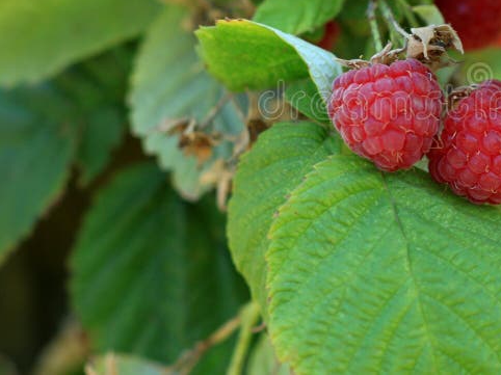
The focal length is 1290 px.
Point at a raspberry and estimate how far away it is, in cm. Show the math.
Position in the image: (489, 146)
Endpoints: (481, 203), (498, 81)
Apparent size = sqrt((498 - 481)**2 + (203 - 81)**2) = 123 px
Actual size ~ 2.1 cm
Depth = focal length * actual size / apparent size = 1290 * 2.1 / 123 = 22.0 cm
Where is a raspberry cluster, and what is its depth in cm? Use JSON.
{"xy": [453, 153], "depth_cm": 22.6}
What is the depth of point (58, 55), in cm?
30.6
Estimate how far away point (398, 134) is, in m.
0.218
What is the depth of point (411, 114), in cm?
21.8
